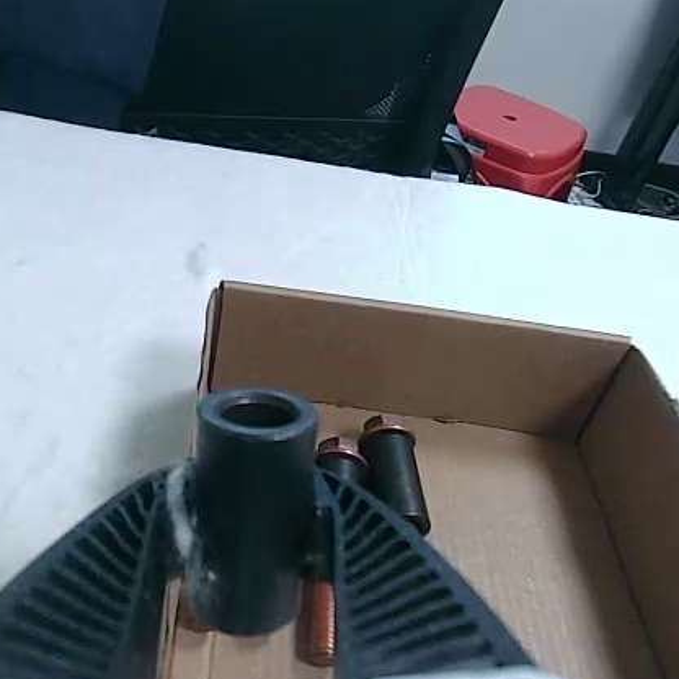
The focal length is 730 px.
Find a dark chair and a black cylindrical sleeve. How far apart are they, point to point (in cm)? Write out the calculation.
Dark chair: pixel (230, 39), depth ≈ 59.5 cm
Black cylindrical sleeve: pixel (257, 464), depth ≈ 11.3 cm
Gap across the image ≈ 27.9 cm
Depth gap = 59.5 − 11.3 = 48.2 cm
Straight-line distance = √(gap across the image² + depth gap²) = √(27.9² + 48.2²) = 55.7 cm
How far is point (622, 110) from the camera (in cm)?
210.6
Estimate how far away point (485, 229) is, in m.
0.42
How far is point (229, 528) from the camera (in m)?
0.12
